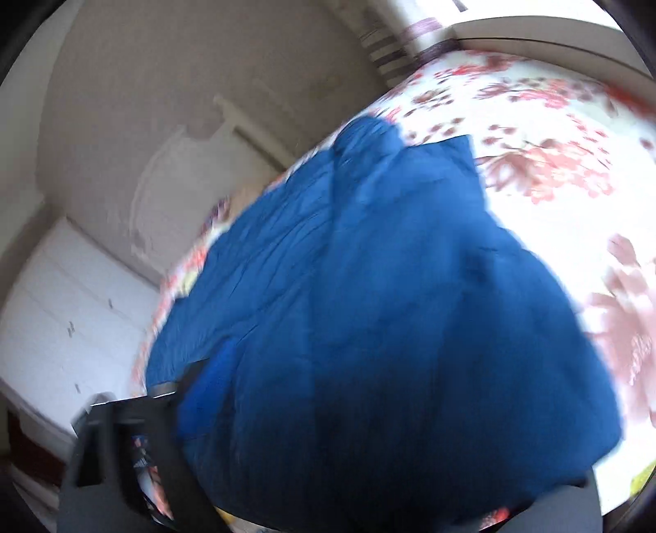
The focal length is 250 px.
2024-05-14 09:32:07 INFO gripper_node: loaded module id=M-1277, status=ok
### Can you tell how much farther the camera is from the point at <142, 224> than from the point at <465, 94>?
About 1.253 m.

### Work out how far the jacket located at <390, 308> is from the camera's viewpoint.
About 0.100 m.

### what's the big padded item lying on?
It's lying on a white sheet with flowers printed on it.

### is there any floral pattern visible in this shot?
Yes, there's a floral print on the fabric.

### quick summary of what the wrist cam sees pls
A dark gripper at the edge of a tilted indoor view, with a blue quilted item on a floral-covered bed and a white panelled unit off to the left.

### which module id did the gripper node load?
It loaded module M-1277.

